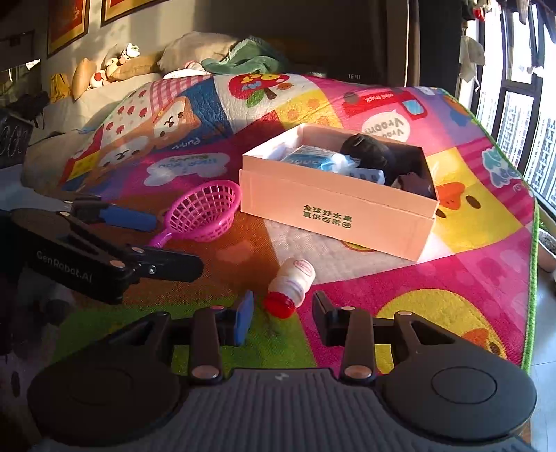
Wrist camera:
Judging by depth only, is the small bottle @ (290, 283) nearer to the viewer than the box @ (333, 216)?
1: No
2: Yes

2

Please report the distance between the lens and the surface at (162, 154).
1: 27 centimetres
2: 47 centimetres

2

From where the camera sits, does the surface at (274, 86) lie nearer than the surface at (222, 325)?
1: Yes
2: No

2

